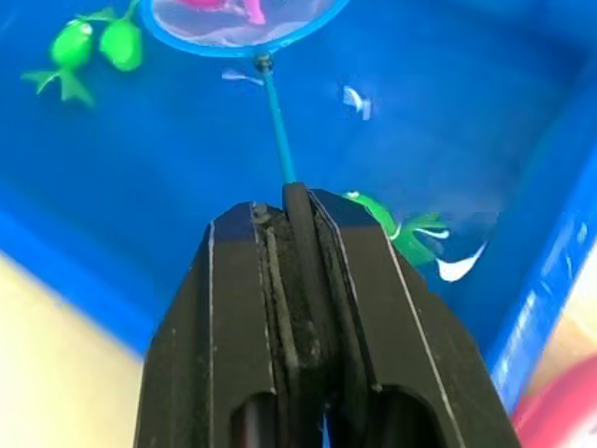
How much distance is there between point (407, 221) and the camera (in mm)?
209

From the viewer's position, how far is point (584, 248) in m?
0.140

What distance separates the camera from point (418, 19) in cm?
22.7

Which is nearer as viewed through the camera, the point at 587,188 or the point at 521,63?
the point at 587,188

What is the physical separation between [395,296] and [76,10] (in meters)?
0.248

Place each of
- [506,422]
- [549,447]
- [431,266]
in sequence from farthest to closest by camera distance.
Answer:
1. [431,266]
2. [549,447]
3. [506,422]

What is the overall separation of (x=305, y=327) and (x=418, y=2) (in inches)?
7.79

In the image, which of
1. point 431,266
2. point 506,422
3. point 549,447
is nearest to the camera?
point 506,422

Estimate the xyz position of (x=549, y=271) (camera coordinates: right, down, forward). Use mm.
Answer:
(59, 11, 139)

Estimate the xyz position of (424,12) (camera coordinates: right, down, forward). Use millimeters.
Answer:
(51, -86, 227)

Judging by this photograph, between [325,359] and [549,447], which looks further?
[549,447]

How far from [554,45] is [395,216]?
89 millimetres

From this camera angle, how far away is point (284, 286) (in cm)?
7.0

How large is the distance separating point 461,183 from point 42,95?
185mm

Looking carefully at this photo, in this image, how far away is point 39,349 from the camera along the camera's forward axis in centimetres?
23.4

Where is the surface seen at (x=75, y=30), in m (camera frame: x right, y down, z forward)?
(-0.101, -0.088, 0.240)

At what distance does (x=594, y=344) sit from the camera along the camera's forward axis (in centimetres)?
20.8

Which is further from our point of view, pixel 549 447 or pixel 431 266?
pixel 431 266

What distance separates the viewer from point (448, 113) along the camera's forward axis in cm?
21.7

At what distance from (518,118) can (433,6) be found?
0.057 m

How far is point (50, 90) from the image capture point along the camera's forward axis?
9.61 inches

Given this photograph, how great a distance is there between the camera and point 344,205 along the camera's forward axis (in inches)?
3.28

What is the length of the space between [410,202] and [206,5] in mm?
102
